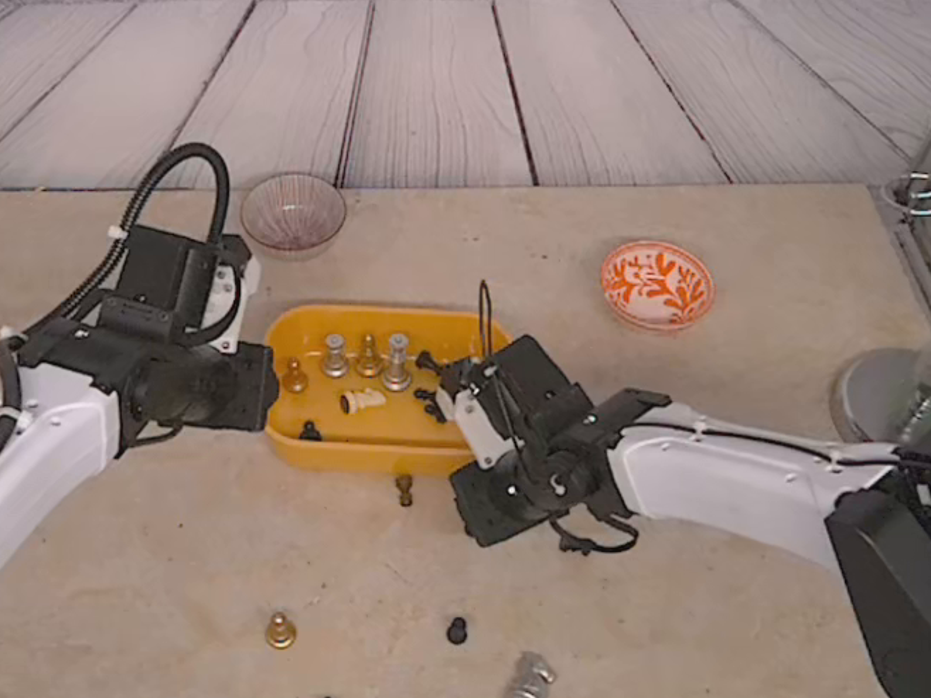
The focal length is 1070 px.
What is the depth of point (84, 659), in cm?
89.8
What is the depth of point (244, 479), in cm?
100.7
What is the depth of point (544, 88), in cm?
116.6
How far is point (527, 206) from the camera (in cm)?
123.8
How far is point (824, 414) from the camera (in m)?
1.05
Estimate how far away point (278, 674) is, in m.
0.88
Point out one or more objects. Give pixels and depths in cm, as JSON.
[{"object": "silver rook chess piece", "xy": [532, 677], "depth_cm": 86.7}, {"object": "orange patterned bowl", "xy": [657, 285], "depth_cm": 112.5}, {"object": "striped glass bowl", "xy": [287, 213], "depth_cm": 118.5}]
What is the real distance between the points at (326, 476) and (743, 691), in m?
0.40
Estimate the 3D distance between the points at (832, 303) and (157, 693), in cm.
78.2
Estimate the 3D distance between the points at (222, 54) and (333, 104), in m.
0.13
